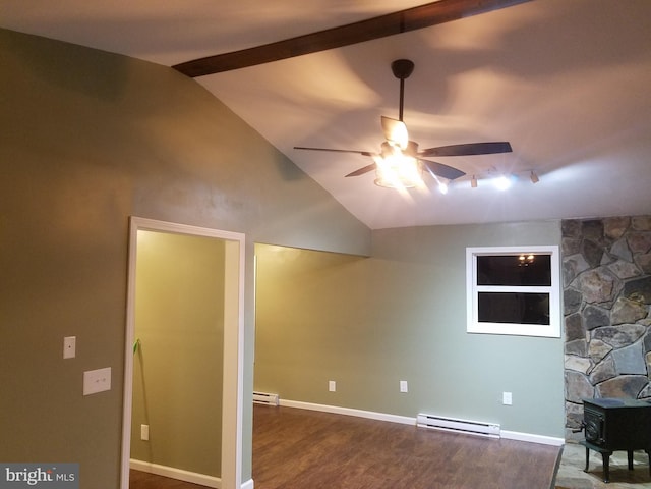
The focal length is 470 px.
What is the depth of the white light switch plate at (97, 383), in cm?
259.2
